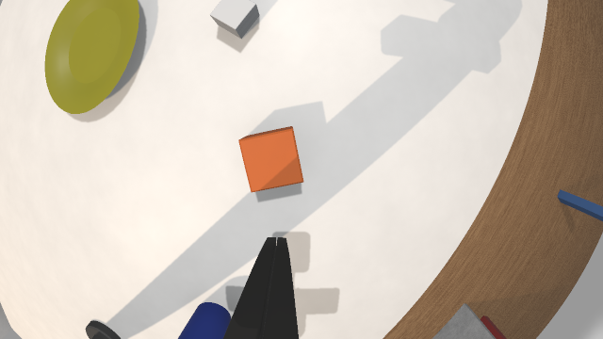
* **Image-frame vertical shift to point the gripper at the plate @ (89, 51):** up
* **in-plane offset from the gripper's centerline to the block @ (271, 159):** left 0.9 centimetres; up 3.4 centimetres
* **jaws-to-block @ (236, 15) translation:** left 4.3 centimetres; up 16.4 centimetres; forward 8.9 centimetres
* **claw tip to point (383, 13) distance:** 24.7 centimetres
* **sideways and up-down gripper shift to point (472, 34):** right 22.9 centimetres; up 18.6 centimetres
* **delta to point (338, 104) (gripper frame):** right 5.3 centimetres; up 8.2 centimetres; forward 12.5 centimetres
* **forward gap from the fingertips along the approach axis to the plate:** 11.0 centimetres
